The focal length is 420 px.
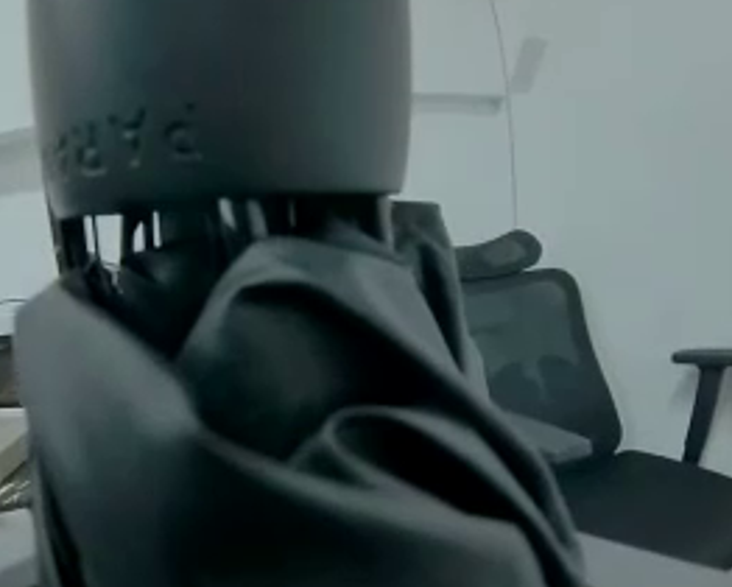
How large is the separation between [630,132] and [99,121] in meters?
1.30

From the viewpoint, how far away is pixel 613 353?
1162 millimetres

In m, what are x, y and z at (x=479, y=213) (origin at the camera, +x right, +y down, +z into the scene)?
(0.377, -0.262, 1.396)

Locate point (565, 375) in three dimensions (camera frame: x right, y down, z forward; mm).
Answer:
(553, 222, 1130)

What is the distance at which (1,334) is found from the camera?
65.6 cm

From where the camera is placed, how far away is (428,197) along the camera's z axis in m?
1.34

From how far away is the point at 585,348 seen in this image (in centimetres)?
117.3

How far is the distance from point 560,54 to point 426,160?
1.740 feet

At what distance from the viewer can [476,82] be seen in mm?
1313

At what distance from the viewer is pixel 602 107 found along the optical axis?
43.04 inches

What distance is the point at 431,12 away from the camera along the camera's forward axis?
125.6 centimetres

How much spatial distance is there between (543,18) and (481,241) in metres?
0.74

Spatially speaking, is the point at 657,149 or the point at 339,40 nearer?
the point at 339,40

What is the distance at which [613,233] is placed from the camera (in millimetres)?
1131

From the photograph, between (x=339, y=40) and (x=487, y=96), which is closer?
(x=339, y=40)

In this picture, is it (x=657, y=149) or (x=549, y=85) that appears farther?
(x=549, y=85)

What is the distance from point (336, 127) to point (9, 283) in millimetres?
1440
